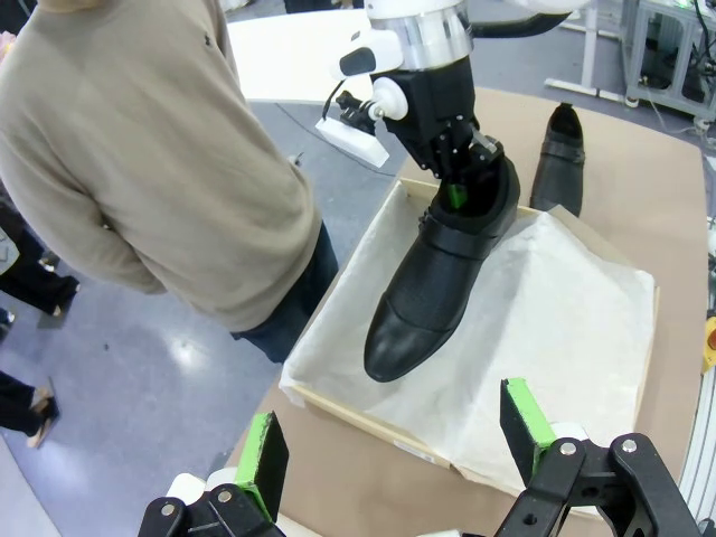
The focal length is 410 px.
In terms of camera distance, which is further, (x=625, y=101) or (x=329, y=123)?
(x=625, y=101)

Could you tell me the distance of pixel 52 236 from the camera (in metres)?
0.43

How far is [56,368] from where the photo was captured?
79.11 inches

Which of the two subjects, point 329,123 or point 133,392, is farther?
point 133,392

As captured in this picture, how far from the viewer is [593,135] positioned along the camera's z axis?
2.276 ft

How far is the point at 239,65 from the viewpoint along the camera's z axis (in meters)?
1.20

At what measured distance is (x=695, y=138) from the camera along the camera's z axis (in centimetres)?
156.4

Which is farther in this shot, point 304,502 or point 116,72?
point 304,502

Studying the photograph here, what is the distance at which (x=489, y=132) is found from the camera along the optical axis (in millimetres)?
752

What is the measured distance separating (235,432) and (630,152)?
5.414 feet

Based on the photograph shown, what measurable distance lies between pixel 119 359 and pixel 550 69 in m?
3.00

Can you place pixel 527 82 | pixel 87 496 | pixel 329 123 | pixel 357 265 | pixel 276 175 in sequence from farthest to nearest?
pixel 527 82, pixel 87 496, pixel 276 175, pixel 357 265, pixel 329 123

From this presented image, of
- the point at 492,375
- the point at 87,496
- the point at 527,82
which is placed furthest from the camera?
the point at 527,82

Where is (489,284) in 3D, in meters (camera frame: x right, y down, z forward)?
(0.156, 0.012, 0.468)

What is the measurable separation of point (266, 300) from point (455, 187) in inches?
17.83

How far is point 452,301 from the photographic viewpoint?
37.6 centimetres

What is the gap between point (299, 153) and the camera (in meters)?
2.21

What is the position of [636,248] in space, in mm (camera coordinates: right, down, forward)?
(453, -43, 555)

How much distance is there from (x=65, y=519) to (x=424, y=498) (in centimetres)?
218.9

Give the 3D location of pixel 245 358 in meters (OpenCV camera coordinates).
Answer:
(-0.497, 0.369, 1.725)

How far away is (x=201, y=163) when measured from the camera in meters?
0.52

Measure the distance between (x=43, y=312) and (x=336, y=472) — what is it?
114.60 inches

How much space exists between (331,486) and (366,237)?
334 millimetres
